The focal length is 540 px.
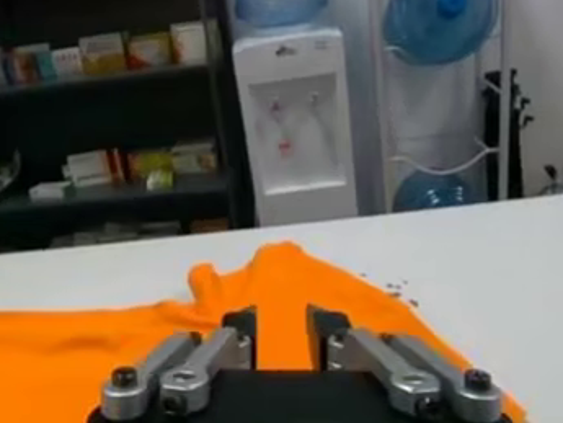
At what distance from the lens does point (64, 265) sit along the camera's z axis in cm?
57.0

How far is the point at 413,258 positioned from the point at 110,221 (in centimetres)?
168.6

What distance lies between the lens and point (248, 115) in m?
1.49

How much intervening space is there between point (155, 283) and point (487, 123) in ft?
4.87

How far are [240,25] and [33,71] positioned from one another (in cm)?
75.5

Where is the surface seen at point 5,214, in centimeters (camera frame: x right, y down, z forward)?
(-91.6, 1.1, 173.0)

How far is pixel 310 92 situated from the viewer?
57.87 inches

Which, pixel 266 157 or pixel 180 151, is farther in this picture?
pixel 180 151

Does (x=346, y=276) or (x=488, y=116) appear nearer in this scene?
(x=346, y=276)

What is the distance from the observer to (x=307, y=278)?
47.4 cm

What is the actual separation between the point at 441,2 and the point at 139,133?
3.631 ft

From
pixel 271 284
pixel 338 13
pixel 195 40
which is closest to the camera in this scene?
pixel 271 284

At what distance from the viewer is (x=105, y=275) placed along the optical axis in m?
0.54

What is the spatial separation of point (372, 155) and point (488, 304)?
4.905 feet

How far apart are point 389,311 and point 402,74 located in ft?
5.02

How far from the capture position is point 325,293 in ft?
1.48

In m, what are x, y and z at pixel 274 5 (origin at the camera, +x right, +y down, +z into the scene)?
(-0.019, -0.570, 1.463)

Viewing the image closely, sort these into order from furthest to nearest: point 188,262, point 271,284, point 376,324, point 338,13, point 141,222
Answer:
1. point 141,222
2. point 338,13
3. point 188,262
4. point 271,284
5. point 376,324

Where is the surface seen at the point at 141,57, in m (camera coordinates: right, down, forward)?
(-0.461, -0.503, 1.715)

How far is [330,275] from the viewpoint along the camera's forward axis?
18.71 inches

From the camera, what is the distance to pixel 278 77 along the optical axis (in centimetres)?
143.8

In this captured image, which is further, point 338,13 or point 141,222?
point 141,222

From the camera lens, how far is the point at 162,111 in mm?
1859
